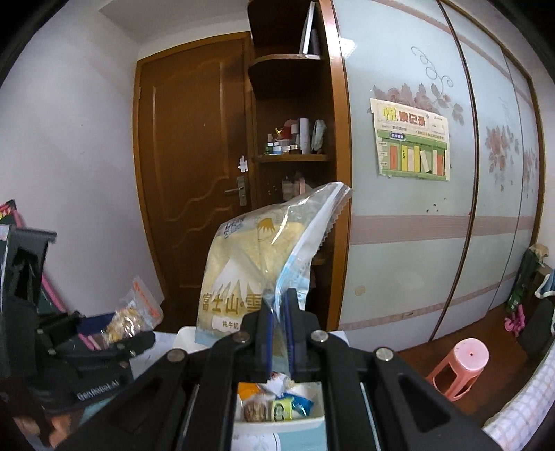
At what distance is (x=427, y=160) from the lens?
662mm

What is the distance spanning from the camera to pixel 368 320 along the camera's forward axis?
3.084ft

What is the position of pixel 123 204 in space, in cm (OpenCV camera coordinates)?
(-103.5, -23.0, 113.5)

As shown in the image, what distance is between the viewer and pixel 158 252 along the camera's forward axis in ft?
4.880

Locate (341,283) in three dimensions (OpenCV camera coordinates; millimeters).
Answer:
(260, 182, 829)

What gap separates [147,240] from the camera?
1430mm

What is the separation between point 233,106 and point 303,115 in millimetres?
480

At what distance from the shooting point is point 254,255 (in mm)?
140

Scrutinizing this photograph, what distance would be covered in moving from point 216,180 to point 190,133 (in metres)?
0.374

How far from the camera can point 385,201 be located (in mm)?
728

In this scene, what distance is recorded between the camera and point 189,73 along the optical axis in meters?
1.025

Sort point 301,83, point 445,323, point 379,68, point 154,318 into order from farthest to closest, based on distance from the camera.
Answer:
point 445,323 → point 301,83 → point 379,68 → point 154,318

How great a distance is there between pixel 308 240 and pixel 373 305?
3.065ft

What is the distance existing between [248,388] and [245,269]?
323mm

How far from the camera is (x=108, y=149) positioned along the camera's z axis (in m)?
0.912

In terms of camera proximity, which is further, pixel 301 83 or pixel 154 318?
pixel 301 83

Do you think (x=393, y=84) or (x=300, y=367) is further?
(x=393, y=84)

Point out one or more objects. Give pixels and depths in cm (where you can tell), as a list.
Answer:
- white bin [278, 425]
- nut packet [134, 316]: 15.7 cm
- sliding wardrobe [434, 226]: 76.7 cm
- pink stool [460, 368]
- brown door [194, 173]: 129.0 cm
